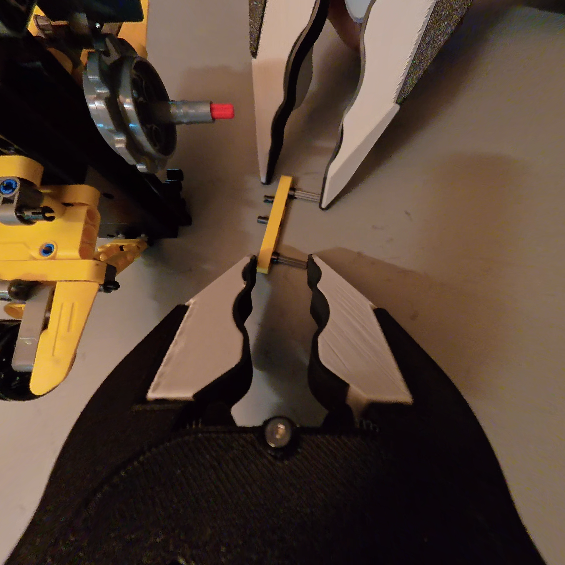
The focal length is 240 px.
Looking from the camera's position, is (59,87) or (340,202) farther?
(340,202)

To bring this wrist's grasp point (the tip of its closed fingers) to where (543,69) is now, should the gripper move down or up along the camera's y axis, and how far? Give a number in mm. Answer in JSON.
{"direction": "up", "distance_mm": 143}

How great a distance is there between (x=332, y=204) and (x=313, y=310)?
0.09m

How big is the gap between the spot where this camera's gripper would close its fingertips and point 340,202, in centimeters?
5.8

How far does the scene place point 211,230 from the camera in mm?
167

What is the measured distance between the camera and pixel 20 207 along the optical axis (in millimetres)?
78

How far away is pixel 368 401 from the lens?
6.3cm

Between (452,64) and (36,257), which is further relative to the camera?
(452,64)

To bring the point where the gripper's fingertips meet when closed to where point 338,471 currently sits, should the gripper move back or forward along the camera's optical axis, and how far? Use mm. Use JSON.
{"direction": "back", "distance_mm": 106}

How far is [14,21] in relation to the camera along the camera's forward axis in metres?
0.06

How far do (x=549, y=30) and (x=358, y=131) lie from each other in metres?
0.21

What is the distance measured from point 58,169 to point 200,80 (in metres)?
0.17

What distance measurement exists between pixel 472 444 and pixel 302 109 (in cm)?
21.9

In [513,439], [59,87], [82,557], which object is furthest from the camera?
[513,439]

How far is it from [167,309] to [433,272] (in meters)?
0.17

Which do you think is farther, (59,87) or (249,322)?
(249,322)

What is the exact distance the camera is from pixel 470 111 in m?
0.17

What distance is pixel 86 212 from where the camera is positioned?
0.308 feet

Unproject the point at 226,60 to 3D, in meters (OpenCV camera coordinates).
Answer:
(-0.048, -0.192, 0.205)

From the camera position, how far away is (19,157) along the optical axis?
0.08 metres

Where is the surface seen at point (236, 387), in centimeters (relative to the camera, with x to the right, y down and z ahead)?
(-1.4, 3.1, 7.0)

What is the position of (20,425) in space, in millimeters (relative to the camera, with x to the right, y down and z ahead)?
(-160, 88, 145)

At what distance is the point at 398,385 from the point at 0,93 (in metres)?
0.14

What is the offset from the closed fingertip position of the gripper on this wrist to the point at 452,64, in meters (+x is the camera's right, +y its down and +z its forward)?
(0.131, -0.154, 0.030)

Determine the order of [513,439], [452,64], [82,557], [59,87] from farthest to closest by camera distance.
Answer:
[452,64]
[513,439]
[59,87]
[82,557]

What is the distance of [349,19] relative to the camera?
143 millimetres

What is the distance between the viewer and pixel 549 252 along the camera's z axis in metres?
0.14
